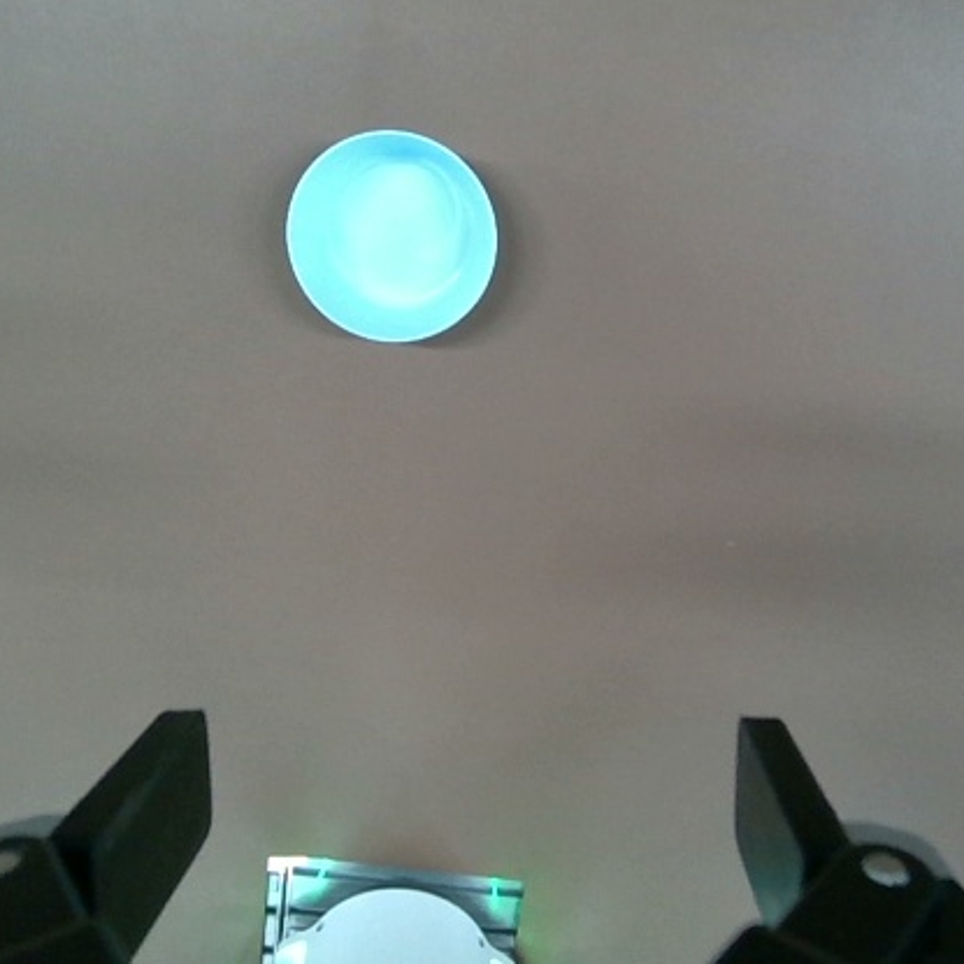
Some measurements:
<question>Camera view: the blue bowl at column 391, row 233 left or right of the gripper?</question>
<answer>Left</answer>
<question>If the hand keeps moving straight where it points, how far until the fingertips are level with the blue bowl (centimeters)? A rough figure will do. Don't use digits.</question>
<answer>Forty-one centimetres</answer>
<question>up or down in the picture so the gripper points at the blue bowl</question>
<answer>Up</answer>
